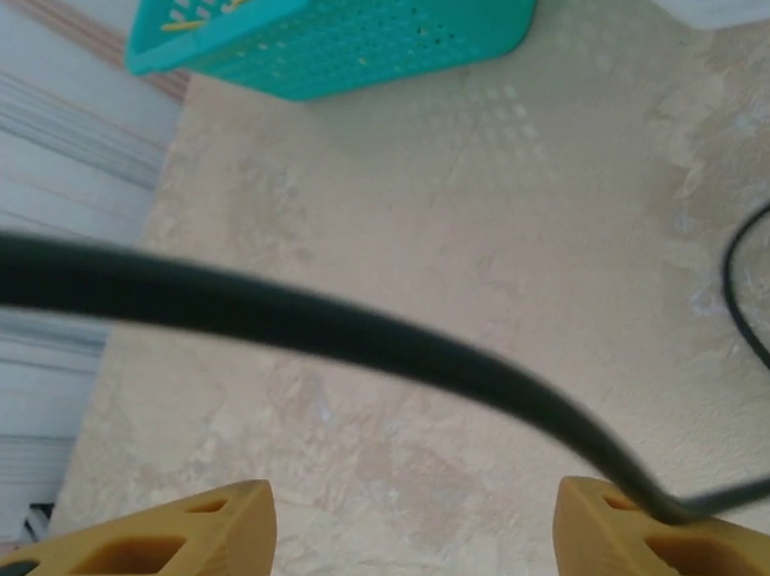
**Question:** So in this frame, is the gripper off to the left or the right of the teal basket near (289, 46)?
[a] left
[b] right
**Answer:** b

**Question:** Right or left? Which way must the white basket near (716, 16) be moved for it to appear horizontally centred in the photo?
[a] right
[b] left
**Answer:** b

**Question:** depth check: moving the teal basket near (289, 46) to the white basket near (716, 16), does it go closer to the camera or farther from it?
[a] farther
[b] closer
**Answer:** b

